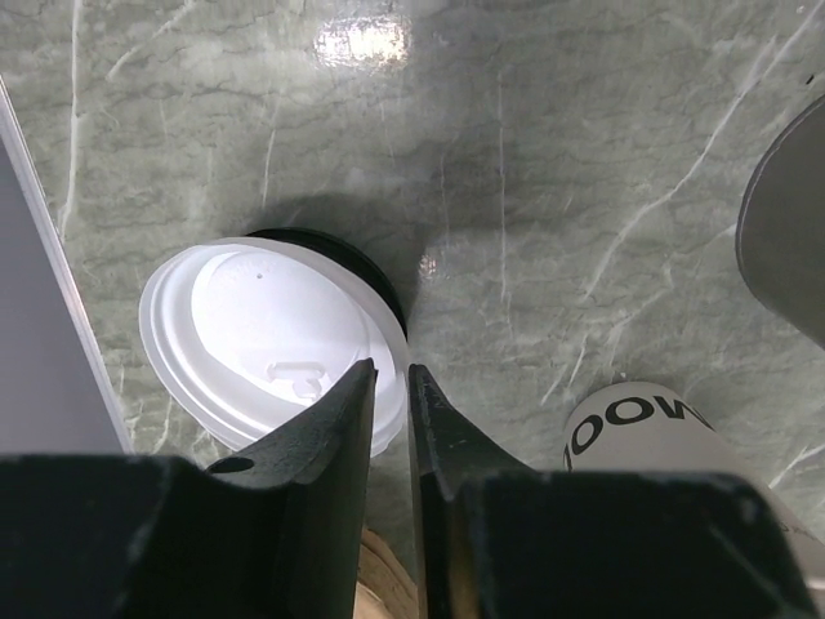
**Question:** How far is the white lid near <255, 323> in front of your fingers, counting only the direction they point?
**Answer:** around 27 millimetres

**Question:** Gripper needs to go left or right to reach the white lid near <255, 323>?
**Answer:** left

